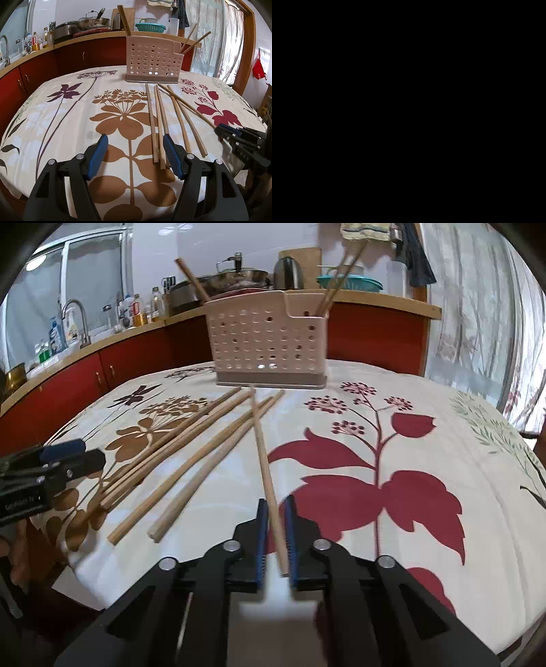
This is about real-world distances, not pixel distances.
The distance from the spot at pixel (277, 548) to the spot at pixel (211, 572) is 5.1 centimetres.
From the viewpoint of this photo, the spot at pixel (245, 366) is 30.1 centimetres away.
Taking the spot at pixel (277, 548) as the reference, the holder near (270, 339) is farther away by 15.8 centimetres.
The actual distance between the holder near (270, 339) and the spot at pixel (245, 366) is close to 6.0 centimetres.
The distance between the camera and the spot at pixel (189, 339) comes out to 79.9 centimetres.
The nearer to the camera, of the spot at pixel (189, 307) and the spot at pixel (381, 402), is the spot at pixel (381, 402).
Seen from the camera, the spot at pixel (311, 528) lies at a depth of 9.2 centimetres.
